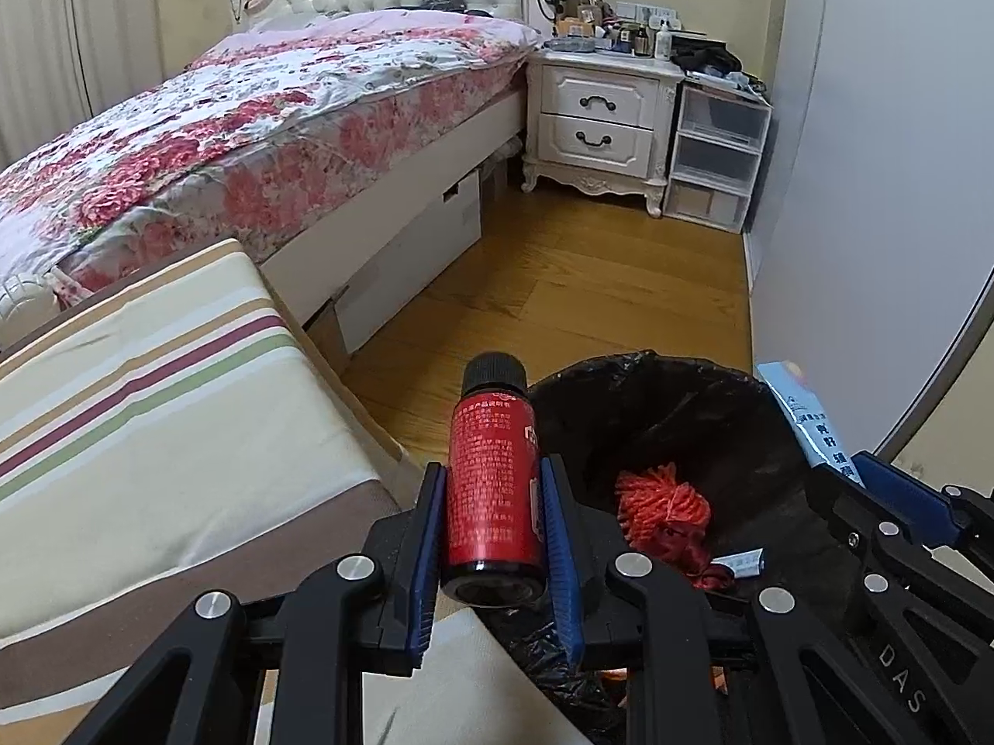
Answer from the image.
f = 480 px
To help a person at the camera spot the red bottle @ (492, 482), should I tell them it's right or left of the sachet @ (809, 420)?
left

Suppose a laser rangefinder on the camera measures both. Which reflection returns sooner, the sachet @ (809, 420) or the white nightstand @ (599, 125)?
the sachet

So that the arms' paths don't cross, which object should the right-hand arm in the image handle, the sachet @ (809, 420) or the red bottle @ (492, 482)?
the sachet

